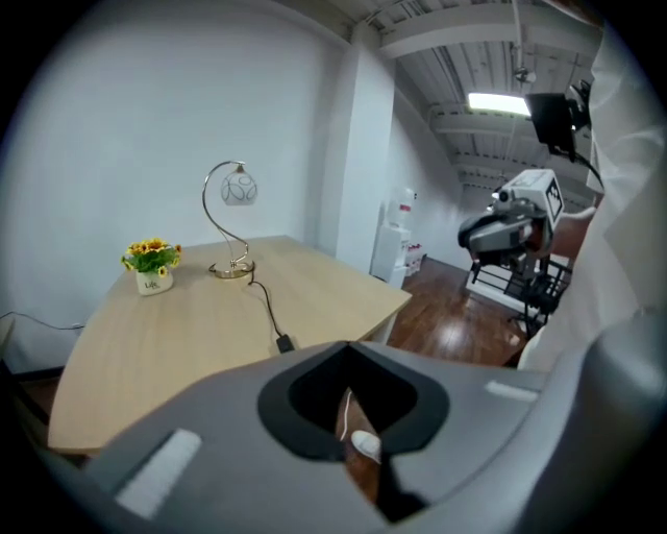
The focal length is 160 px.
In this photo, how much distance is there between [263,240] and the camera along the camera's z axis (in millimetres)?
957

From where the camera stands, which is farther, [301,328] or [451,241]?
[451,241]

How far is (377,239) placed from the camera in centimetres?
170.5

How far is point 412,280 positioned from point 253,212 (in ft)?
7.558

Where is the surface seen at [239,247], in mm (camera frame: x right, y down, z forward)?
(-540, -91, 780)

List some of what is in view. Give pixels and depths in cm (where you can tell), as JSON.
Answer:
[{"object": "round glass shade", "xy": [239, 189]}, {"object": "switch", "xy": [285, 343], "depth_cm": 26.6}]

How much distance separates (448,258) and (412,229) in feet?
8.552

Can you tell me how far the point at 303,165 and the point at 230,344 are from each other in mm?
1165

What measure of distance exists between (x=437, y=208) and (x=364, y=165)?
2948 mm

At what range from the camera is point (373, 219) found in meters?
1.410

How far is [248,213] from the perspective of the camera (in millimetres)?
908

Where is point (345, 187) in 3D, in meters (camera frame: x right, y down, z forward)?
(0.060, -0.560, 1.070)

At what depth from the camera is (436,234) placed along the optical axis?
3.603m

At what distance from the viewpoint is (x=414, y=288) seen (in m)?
2.081

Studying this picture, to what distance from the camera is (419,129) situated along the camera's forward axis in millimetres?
1833

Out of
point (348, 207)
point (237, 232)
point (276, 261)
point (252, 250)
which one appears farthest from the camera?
point (348, 207)

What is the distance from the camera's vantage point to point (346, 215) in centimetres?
116.9

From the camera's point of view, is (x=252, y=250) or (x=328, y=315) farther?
(x=252, y=250)
